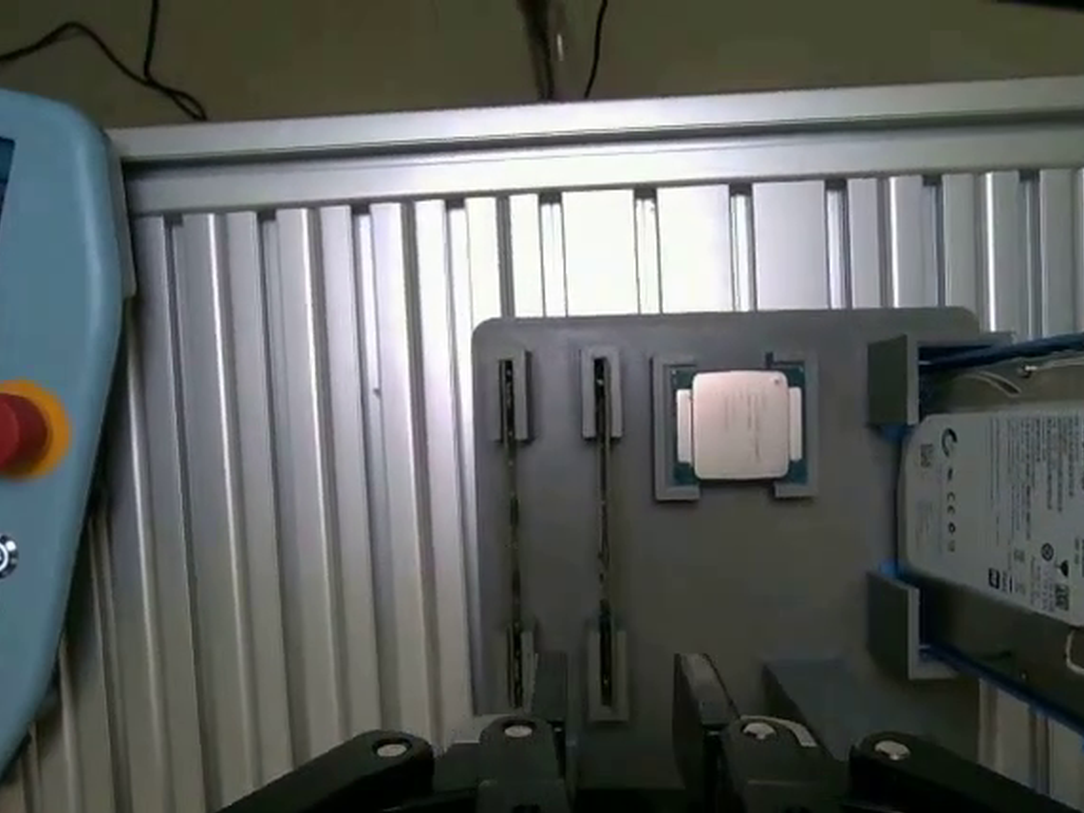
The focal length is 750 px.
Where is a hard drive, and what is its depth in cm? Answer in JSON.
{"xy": [1020, 504], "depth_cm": 22.1}
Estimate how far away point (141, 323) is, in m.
0.315
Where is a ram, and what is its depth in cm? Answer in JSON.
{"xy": [604, 511], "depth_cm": 30.6}
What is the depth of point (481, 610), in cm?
31.2
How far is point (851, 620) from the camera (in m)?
0.309
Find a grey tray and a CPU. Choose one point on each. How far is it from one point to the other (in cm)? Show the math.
Grey tray: pixel (754, 608), depth ≈ 30.9 cm
CPU: pixel (739, 422), depth ≈ 29.3 cm
Offset in the image plane ≈ 7.7 cm
Depth offset = 30.9 - 29.3 = 1.6 cm
Distance = √(offset in the image plane² + depth offset²) = √(7.7² + 1.6²) = 7.9 cm
